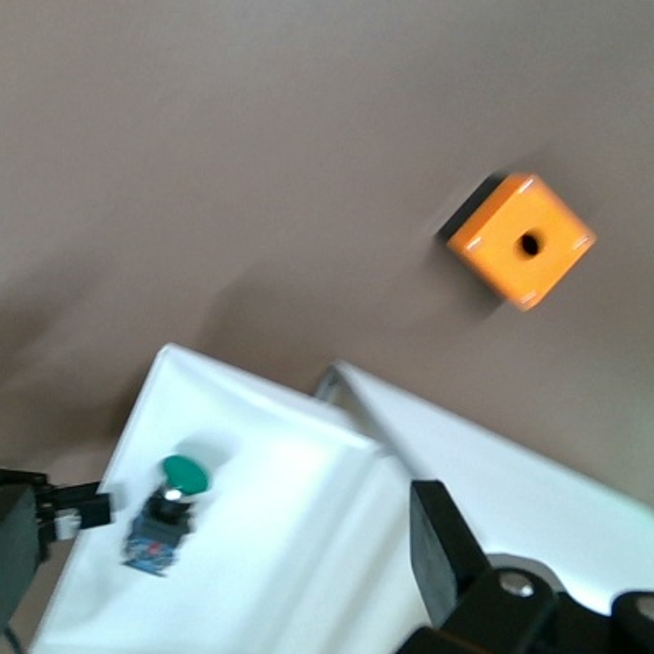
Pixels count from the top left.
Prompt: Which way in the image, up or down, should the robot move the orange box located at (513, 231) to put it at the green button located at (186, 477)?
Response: down

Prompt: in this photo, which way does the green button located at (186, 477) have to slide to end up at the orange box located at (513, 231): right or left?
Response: right

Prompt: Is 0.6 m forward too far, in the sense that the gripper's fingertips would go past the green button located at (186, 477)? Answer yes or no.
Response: yes

